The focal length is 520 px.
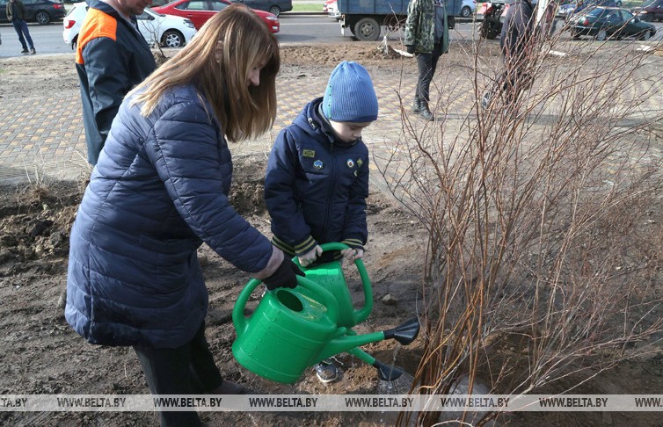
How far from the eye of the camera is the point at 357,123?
6.76ft

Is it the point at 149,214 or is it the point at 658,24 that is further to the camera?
the point at 658,24

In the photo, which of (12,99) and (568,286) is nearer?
(568,286)

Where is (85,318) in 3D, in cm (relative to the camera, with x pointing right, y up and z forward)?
(-79, -34, 167)

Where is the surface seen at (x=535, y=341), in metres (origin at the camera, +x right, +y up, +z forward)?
(0.69, -0.44, 1.78)

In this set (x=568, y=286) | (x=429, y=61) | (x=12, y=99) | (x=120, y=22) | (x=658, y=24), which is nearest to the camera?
(x=568, y=286)

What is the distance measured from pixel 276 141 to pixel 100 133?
0.90 m

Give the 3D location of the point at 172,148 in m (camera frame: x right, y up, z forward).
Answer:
(-0.44, 0.18, 1.44)

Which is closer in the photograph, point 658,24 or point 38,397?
point 38,397

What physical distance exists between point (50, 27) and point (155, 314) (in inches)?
734

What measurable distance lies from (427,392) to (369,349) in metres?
0.76

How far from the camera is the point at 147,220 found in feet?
5.13

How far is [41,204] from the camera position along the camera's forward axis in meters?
3.82

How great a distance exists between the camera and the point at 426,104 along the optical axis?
603cm

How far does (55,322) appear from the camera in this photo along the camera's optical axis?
273 centimetres

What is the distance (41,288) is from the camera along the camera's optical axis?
3.00 metres

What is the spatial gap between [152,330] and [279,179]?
0.78m

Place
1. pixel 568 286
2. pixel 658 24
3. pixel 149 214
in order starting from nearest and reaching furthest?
pixel 149 214, pixel 568 286, pixel 658 24

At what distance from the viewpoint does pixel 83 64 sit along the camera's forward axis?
2500 mm

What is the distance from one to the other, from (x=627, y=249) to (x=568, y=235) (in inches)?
49.0

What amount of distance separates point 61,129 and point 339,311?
508cm

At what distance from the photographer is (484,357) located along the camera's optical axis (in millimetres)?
2514

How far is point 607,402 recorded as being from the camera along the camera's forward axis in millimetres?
2332
